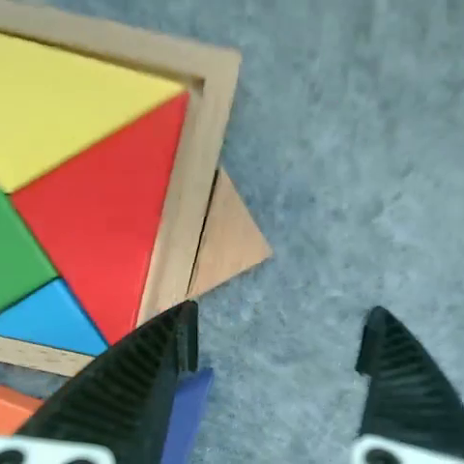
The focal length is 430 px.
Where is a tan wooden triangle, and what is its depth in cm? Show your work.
Pixel: (231, 239)
Endpoints: (203, 233), (271, 250)
Span in pixels = sqrt((271 - 203)^2 + (250 - 233)^2) = 70 px
Actual span ≈ 2.3 cm
Distance from the camera = focal length * actual span / span in pixels = 430 * 2.3 / 70 = 14.1 cm
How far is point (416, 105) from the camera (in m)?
0.145
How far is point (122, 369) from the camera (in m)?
0.094
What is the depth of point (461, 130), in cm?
14.6
